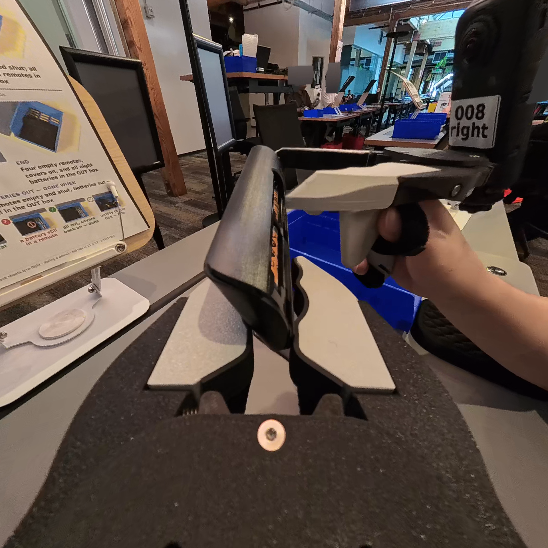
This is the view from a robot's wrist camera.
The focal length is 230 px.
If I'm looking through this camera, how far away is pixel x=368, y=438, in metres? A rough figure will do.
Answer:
0.05 m
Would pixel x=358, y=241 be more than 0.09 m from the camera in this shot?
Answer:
yep
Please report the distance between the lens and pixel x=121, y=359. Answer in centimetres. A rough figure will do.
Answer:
7 cm
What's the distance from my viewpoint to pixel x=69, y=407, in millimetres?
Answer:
286 mm
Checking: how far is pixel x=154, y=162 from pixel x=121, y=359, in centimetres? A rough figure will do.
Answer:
99 cm
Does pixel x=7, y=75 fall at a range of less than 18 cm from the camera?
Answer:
nope
